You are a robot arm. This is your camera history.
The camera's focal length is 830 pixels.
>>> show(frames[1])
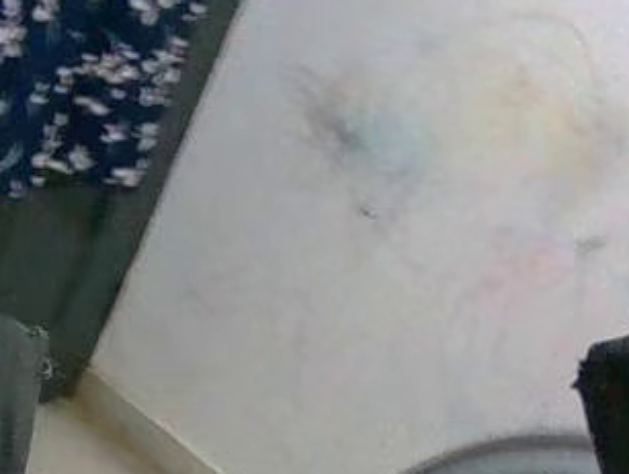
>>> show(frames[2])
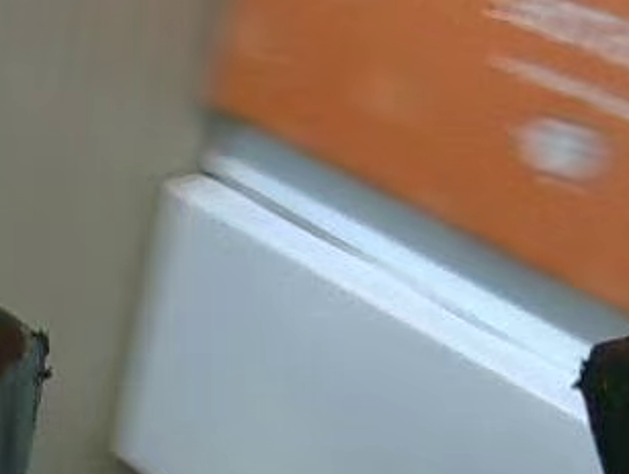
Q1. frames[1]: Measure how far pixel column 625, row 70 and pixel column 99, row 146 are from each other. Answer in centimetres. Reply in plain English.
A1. It's about 70.5 cm.

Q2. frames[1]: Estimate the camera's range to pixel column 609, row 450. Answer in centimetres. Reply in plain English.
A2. Depth: 9.9 cm.

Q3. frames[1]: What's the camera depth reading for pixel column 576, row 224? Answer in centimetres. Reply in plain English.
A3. That's 118.8 cm.

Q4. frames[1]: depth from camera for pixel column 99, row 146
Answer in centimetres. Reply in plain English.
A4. 111.0 cm.

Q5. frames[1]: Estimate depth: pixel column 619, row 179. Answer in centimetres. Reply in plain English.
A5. Somewhere near 116.7 cm.

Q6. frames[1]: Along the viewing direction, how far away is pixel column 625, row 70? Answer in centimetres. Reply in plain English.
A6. Somewhere near 115.9 cm.

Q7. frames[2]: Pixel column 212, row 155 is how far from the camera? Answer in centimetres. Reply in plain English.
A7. It's roughly 36.5 cm from the lens.

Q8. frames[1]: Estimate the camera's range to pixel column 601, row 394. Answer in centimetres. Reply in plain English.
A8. Depth: 10.1 cm.

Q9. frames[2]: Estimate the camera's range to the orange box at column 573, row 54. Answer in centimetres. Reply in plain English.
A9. Roughly 27.0 cm.

